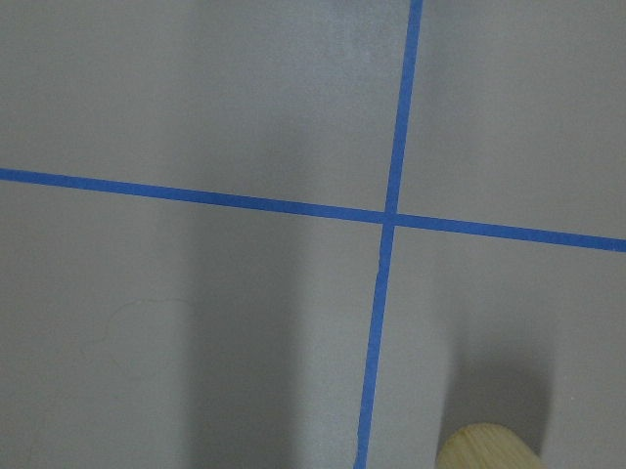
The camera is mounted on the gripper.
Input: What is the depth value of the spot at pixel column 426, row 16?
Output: Looks like 37.3 cm.
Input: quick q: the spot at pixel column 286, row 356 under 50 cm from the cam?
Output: Yes
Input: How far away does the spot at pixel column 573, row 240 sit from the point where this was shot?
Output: Close to 36.4 cm.
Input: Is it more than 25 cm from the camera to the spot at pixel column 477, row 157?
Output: Yes
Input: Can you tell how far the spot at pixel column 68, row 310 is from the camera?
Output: Close to 38.8 cm.
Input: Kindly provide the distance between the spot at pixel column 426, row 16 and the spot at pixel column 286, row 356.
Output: They're about 30.5 cm apart.
